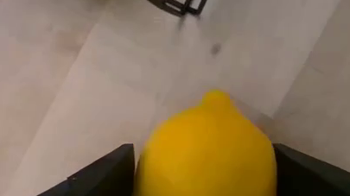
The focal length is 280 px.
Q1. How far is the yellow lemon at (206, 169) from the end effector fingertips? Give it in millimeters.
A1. 27 millimetres

